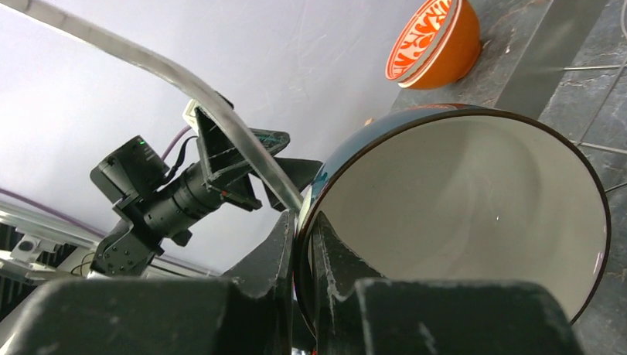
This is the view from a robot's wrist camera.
Work out how far the spot at column 519, row 273 is from the camera's viewpoint. [m] Answer in a sentence.
From where the picture was taken, the spot at column 519, row 273 is about 0.145 m away.
Please report the distance between the lens and the spot at column 218, row 247. [m] Answer in a sentence.
The z-distance from the camera to the spot at column 218, row 247 is 0.789 m.
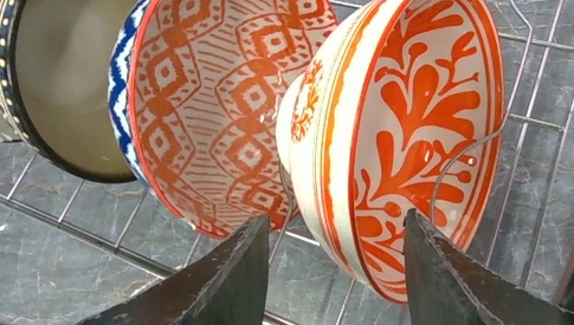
Work out how far the spot at column 567, row 227 is from the camera's viewpoint. [m] Answer in a sentence.
From where the picture was taken, the spot at column 567, row 227 is about 0.234 m away.
Please report the distance between the lens and the spot at column 475, row 153. [m] Answer in a sentence.
The z-distance from the camera to the spot at column 475, row 153 is 0.218 m.
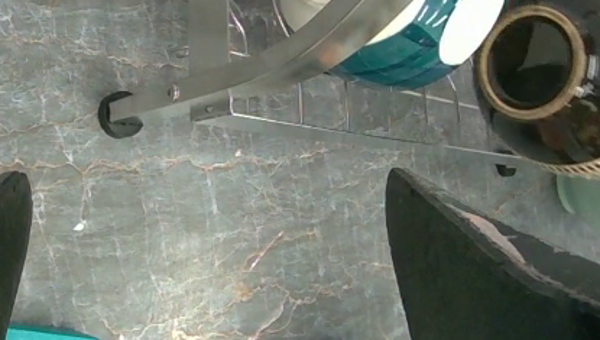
Work out how far the spot at column 46, row 319 is from the camera's viewpoint. [m] Answer in a sentence.
From where the picture was taken, the spot at column 46, row 319 is about 0.274 m away.
Please report the distance between the lens and the spot at column 52, row 304. [m] Answer in a sentence.
The z-distance from the camera to the spot at column 52, row 304 is 0.276 m.
